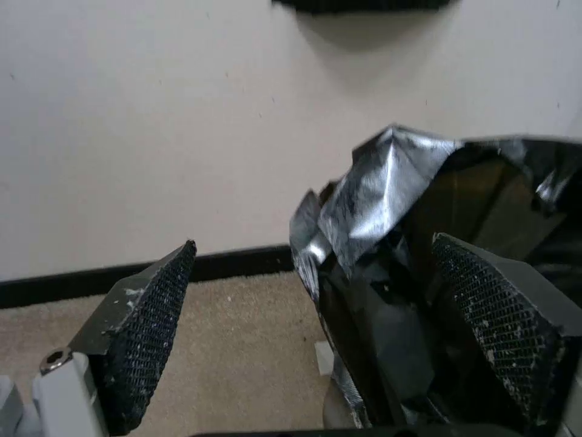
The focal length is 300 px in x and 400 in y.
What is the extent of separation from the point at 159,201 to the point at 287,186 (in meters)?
0.253

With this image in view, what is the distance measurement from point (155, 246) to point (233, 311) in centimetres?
19.5

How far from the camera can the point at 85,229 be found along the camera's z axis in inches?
22.99

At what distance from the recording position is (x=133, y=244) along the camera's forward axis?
611mm

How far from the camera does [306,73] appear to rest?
510 millimetres

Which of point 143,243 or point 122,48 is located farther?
point 143,243

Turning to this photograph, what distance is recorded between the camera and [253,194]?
1.954ft

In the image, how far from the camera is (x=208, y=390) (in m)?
0.497

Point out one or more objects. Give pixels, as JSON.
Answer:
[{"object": "bag", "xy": [388, 199]}]

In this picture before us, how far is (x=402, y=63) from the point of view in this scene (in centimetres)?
51.7

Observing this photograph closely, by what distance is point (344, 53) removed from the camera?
502 mm

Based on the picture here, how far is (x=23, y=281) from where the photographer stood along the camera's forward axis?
61.1 centimetres

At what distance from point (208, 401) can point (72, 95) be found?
1.446 ft

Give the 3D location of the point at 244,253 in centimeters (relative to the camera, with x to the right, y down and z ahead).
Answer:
(-10.3, 5.2, 64.5)

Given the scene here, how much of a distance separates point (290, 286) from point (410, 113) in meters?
0.356

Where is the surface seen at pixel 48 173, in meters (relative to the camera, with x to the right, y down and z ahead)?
(-0.444, -0.065, 0.531)
